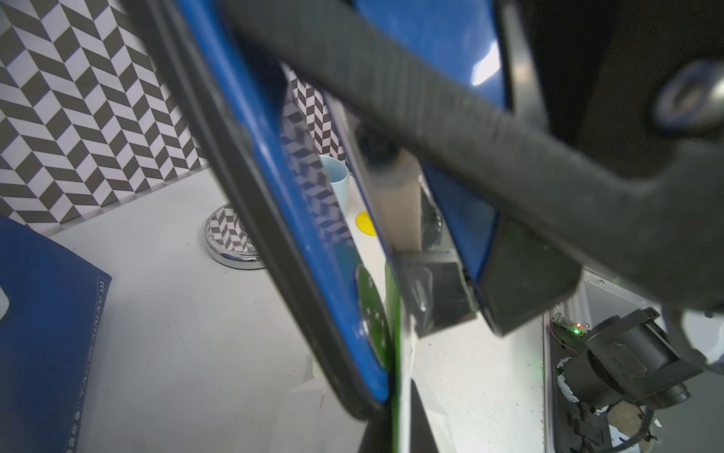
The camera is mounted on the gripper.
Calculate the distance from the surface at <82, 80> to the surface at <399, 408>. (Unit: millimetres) 543
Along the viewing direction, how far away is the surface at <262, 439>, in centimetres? 25.9
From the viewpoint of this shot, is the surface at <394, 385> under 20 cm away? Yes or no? yes
